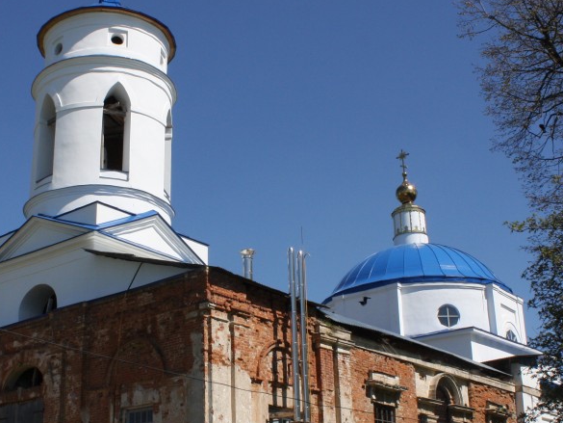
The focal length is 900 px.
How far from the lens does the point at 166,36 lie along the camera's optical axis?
956 inches

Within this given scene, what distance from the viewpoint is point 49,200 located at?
71.2 feet

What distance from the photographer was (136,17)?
77.3 ft

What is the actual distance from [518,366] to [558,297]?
14380 mm

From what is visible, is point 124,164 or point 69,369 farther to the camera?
point 124,164

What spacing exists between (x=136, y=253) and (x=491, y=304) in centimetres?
1547

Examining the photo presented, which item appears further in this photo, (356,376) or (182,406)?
(356,376)

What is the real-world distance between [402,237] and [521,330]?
17.8 ft

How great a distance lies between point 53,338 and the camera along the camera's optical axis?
18.7 metres

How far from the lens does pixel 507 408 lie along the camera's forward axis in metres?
25.8

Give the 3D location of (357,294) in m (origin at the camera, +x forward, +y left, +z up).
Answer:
(32.17, -2.69, -2.95)

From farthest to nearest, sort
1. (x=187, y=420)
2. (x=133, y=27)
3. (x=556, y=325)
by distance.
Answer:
(x=133, y=27), (x=187, y=420), (x=556, y=325)

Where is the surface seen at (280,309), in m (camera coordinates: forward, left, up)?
(18.15, 0.03, -1.98)

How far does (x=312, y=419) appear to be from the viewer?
1797 centimetres

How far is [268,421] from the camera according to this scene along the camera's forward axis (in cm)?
1715

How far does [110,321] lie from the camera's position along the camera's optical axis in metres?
17.8

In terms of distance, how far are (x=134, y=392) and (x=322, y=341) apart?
4189mm

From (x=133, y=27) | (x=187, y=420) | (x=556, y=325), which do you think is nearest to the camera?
(x=556, y=325)

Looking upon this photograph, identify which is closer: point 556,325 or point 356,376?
point 556,325

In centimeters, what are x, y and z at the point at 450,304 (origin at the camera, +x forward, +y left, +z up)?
(3082, -572, -314)

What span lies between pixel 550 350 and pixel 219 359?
19.3ft

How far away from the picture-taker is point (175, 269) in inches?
694

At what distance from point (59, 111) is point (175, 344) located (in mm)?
8515
